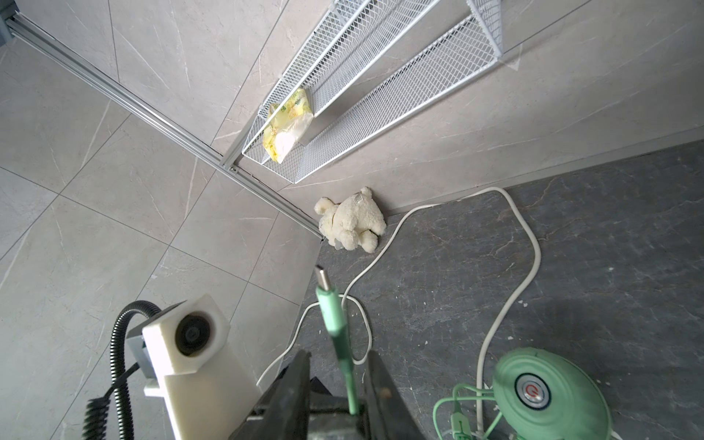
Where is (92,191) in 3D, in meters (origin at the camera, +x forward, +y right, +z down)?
(0.636, -0.638, -0.071)

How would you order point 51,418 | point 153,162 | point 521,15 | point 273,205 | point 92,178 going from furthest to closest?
1. point 273,205
2. point 153,162
3. point 92,178
4. point 51,418
5. point 521,15

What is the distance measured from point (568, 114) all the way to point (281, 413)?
0.51 metres

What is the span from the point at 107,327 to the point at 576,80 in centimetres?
102.6

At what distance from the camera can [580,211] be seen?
37.2 centimetres

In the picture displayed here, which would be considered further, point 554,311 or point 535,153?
point 535,153

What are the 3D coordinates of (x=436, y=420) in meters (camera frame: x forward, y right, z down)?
(0.384, 0.153, 0.291)

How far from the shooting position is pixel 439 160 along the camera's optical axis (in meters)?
0.53

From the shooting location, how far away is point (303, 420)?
72 millimetres

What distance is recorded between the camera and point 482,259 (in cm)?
44.8

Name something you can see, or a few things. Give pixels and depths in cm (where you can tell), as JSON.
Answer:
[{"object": "mint green grinder", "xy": [549, 396], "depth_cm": 22.8}, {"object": "plug", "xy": [327, 301]}]

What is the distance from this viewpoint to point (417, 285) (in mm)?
525

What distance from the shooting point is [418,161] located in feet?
1.79

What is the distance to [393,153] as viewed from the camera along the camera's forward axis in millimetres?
551

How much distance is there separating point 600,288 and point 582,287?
0.67 inches

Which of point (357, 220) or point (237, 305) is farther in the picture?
point (237, 305)

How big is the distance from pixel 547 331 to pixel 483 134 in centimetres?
30.7

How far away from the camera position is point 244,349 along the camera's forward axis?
78.4cm
